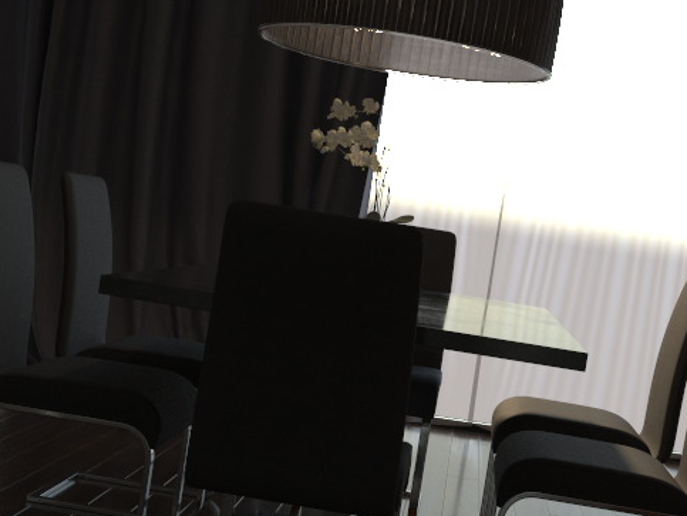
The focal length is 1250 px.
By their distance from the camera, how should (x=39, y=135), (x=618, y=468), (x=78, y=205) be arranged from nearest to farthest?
(x=618, y=468) → (x=78, y=205) → (x=39, y=135)

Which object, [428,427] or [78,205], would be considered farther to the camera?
[428,427]

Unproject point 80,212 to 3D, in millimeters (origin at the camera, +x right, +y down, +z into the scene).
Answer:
(-769, -133, 3714)

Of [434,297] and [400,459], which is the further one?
[434,297]

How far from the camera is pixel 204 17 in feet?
19.2

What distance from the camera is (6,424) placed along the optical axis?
4724 millimetres

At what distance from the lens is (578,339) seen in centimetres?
611

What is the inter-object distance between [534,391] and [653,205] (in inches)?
43.0

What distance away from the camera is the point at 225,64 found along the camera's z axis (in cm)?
593

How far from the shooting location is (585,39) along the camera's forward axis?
19.9 ft

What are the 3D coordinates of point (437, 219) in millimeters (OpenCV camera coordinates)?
(459, -187, 6078)

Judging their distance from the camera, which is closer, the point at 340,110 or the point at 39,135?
the point at 340,110

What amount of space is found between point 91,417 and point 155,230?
305cm

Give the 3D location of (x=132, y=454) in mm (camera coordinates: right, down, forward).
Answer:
(-753, 704, 4525)

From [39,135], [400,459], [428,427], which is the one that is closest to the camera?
[400,459]

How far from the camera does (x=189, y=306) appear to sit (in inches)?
105

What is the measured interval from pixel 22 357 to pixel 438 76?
145cm

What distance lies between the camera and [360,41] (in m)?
3.29

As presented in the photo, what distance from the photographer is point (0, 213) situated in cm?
309

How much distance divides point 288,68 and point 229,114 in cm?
35

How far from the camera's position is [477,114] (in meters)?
6.04

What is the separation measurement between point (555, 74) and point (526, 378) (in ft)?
4.91

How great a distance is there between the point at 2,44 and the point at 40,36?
0.75 feet
